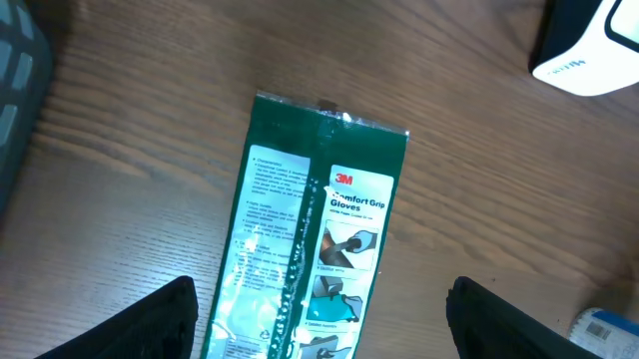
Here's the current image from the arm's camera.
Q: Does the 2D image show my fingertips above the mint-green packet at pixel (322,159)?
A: no
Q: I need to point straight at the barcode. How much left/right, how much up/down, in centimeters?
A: 30.5 to the right / 23.5 down
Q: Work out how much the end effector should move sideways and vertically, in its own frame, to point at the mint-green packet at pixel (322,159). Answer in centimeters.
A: 0.1 to the right / 3.4 down
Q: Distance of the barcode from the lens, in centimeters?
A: 35.7
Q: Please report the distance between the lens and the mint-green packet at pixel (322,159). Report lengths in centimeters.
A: 27.7
